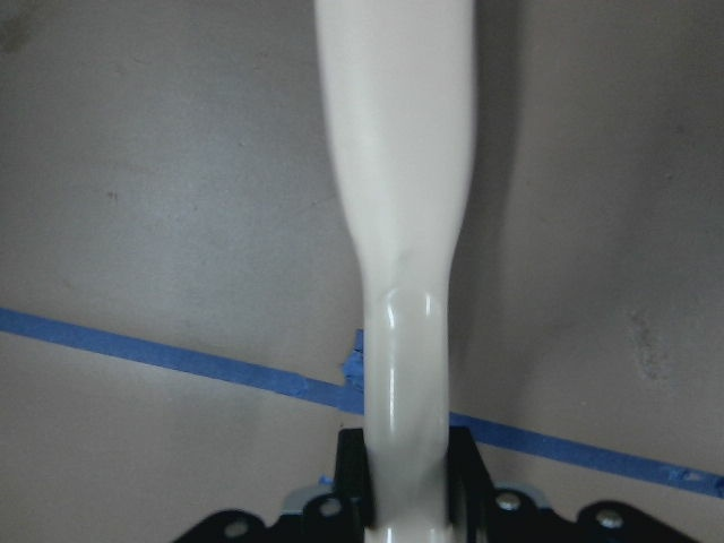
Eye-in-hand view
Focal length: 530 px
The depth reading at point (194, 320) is 218 millimetres.
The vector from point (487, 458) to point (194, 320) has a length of 137 millimetres.
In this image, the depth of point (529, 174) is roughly 197 millimetres.
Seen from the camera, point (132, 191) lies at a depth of 207 millimetres.
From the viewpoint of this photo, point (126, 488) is 238 millimetres away.
